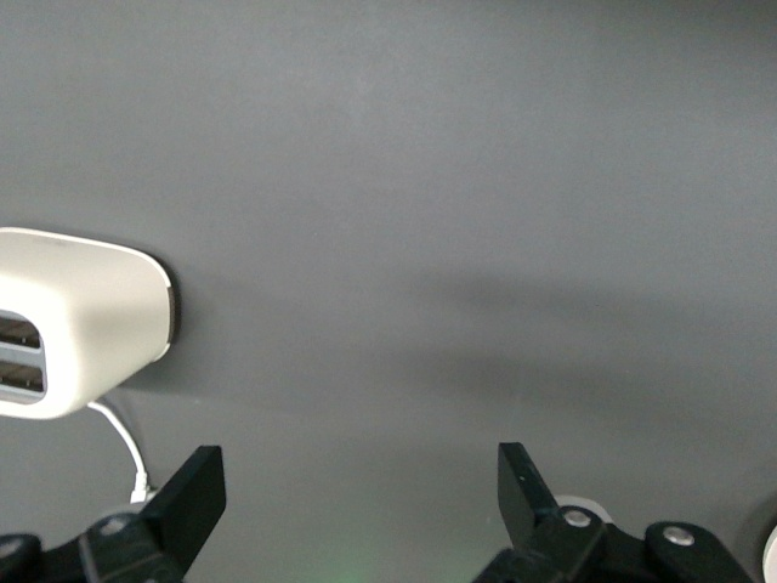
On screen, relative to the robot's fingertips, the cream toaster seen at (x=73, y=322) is higher.
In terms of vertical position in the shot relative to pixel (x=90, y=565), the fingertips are further up.
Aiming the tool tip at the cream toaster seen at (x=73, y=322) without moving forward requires 10.4 inches to the left and 0.8 inches up.
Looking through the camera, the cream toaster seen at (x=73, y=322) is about 15.8 inches away.
